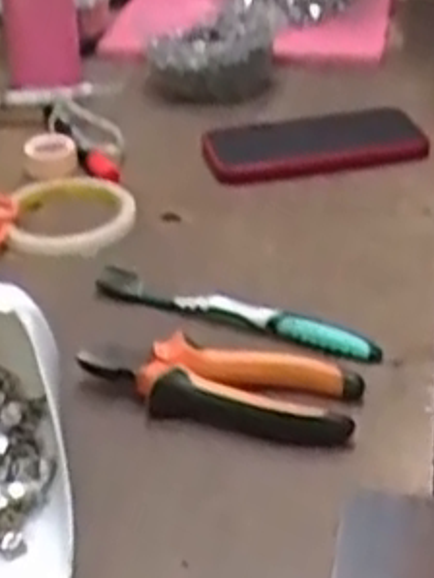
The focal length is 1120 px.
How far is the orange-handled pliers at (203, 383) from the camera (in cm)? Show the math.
Opposite edges: (81, 365), (353, 418)
Real size parallel to the image plane ~ 14.9 cm
Size in the image = sqrt((353 - 81)**2 + (418 - 365)**2) = 277 px
Distance = focal length * real size / size in the image = 1120 * 14.9 / 277 = 60.2 cm
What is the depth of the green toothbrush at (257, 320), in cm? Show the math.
Opposite edges: (99, 278), (383, 353)
Real size parallel to the image plane ~ 17.5 cm
Size in the image = sqrt((383 - 99)**2 + (353 - 278)**2) = 294 px
Distance = focal length * real size / size in the image = 1120 * 17.5 / 294 = 66.7 cm
